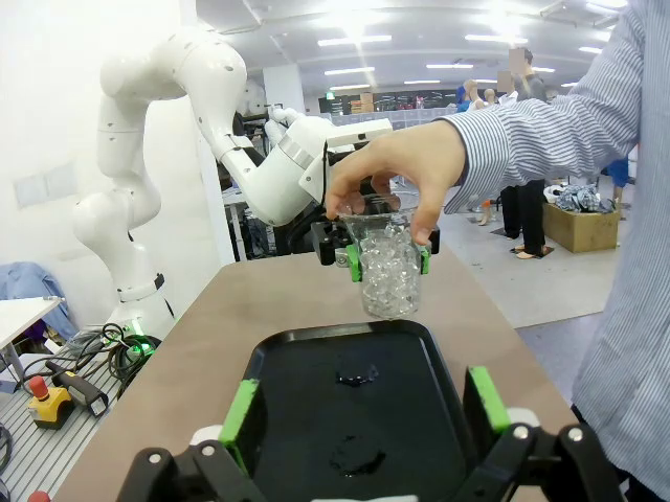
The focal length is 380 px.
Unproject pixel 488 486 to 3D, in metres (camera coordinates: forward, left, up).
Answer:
(0.074, -0.038, -0.053)

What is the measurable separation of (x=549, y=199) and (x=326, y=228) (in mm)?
3843

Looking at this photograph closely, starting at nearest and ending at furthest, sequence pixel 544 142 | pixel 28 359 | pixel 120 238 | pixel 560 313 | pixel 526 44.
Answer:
pixel 544 142, pixel 120 238, pixel 28 359, pixel 560 313, pixel 526 44

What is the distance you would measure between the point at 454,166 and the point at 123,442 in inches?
18.60

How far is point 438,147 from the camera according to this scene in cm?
31.9

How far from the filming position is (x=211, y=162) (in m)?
1.904

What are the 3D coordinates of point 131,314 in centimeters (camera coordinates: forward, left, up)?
(80.4, 45.9, -12.0)

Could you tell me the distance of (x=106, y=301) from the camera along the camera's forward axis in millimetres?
2110

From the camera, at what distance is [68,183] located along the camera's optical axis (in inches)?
72.28

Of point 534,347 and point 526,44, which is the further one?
point 526,44

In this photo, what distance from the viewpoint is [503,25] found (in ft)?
13.340

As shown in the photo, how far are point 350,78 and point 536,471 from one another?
19.691ft

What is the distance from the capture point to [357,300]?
26.35 inches

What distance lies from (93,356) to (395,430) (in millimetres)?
736

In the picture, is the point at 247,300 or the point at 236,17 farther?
the point at 236,17

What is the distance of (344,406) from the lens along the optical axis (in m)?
0.407

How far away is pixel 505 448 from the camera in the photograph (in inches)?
3.25

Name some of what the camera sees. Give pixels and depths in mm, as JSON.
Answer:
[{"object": "tray", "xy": [314, 419], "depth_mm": 393}, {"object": "iced cup", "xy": [389, 271], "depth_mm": 306}]
